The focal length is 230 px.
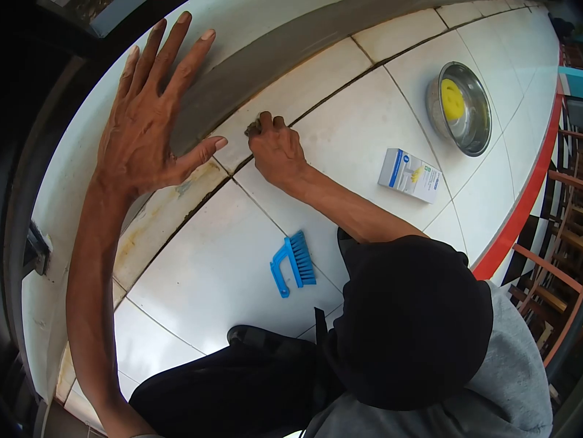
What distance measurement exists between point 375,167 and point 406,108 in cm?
16.5

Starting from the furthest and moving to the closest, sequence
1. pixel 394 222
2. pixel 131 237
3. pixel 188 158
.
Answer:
pixel 131 237, pixel 394 222, pixel 188 158

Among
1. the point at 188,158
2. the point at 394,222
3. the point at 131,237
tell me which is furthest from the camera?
the point at 131,237

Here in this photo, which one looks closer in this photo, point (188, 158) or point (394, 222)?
point (188, 158)

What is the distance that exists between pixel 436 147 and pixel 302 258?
423 millimetres

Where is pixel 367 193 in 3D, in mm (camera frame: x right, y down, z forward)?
(157, -53, 447)

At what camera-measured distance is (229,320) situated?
47.8 centimetres

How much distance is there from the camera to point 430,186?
43.4 centimetres

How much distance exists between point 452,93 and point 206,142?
0.517 meters

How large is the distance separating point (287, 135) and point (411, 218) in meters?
0.359

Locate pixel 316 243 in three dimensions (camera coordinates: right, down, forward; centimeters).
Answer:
(5.0, 5.0, 45.7)

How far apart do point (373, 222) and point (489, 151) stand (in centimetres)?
59.4

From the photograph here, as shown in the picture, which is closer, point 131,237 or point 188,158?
point 188,158

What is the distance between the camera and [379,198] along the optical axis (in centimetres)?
45.7

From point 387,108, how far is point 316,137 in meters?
0.176

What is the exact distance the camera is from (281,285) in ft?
1.525

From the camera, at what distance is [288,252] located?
17.30 inches

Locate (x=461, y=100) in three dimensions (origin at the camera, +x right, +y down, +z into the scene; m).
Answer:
(0.397, -0.283, 0.360)

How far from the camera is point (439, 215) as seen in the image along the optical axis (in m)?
0.506

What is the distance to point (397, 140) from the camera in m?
0.431

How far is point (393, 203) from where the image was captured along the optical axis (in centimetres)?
46.5

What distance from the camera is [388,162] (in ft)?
1.431
